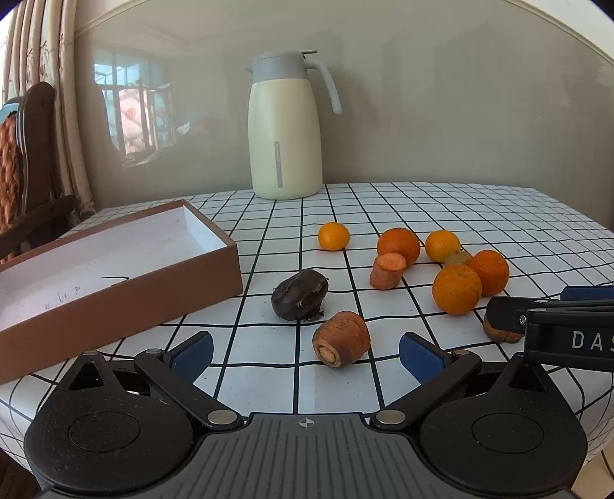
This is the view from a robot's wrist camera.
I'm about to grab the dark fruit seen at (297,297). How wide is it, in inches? Roughly 1.5 inches
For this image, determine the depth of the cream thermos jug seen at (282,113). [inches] Roughly 16.8 inches
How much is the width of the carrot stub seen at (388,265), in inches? Roughly 1.0 inches
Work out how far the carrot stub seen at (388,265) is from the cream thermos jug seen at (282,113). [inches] Roughly 13.3 inches
